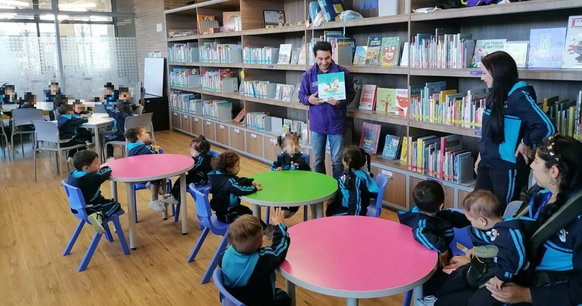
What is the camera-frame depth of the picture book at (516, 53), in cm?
325.0
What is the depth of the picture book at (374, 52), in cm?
446.1
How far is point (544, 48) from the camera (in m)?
3.088
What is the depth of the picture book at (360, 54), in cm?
458.6
